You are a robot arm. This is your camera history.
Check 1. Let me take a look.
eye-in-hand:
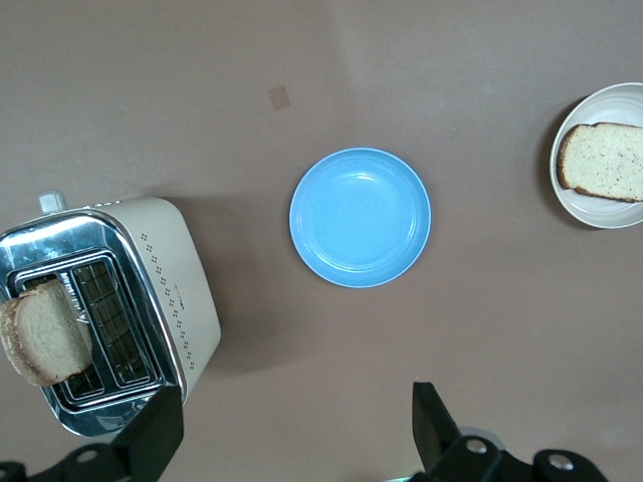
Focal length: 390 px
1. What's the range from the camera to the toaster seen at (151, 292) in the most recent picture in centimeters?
40.3 cm.
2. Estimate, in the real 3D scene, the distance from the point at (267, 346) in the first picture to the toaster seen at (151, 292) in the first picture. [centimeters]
24.9 cm.
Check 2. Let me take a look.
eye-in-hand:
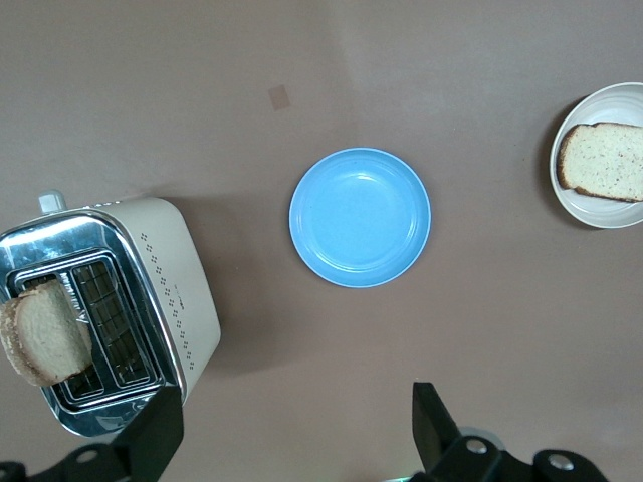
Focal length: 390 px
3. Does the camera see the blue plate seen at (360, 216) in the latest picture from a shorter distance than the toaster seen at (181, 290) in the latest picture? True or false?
False.
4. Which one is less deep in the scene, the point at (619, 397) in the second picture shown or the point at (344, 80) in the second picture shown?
The point at (344, 80) in the second picture shown.
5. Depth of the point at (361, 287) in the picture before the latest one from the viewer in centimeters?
57.2 cm.
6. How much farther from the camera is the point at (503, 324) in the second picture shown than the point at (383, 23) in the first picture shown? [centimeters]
8.8 cm.
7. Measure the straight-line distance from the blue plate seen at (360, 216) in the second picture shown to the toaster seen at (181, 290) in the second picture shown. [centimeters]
26.1 cm.
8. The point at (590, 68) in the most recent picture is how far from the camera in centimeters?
53.6 cm.
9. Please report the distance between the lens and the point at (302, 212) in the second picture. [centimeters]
55.2 cm.
